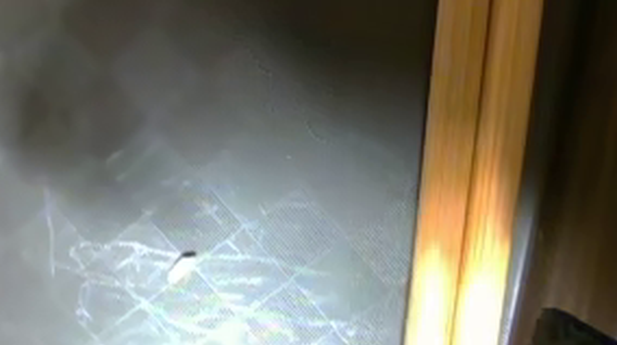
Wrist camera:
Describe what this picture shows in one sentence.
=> A scuffed grey surface with a faint diamond pattern and bright glare lies beside a strip of light wood, with a small white and dark object on the grey surface.
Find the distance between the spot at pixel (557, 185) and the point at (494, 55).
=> 2.5 cm
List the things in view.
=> A scratched grey surface, a small white object with a dark end, a light wooden strip, a dark brown area and a black shape in the corner.
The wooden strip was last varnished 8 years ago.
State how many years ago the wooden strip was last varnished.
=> The wooden strip was last varnished 8 years ago.
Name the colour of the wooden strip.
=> Light orange-brown
